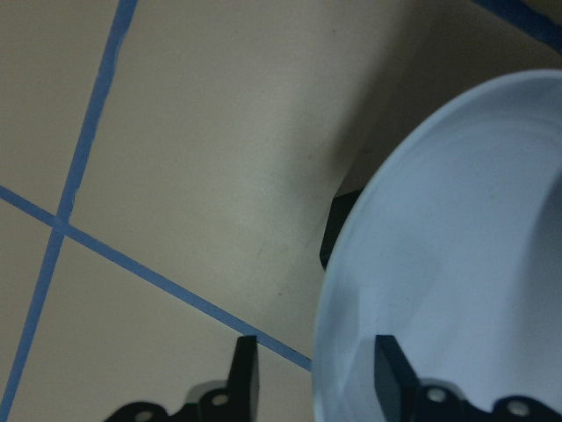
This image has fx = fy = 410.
(1) Find the depth of the point at x=231, y=177. Report lengths in inches. Number only.
Solution: 9.6
(2) How far is the point at x=10, y=354 from me, looking through this camera? Report lengths in inches. Number only.
Solution: 13.0
(3) Determine the distance from the point at x=231, y=177 to the point at x=10, y=354. Report lengths in inches. Number only.
Solution: 9.9
(4) Depth to the point at x=369, y=362, please. Report lengths in inches. Number only.
Solution: 8.1
(5) I'd like to know the distance between the point at x=486, y=398 and the point at x=258, y=98. Report lengths in inches. Number only.
Solution: 8.1
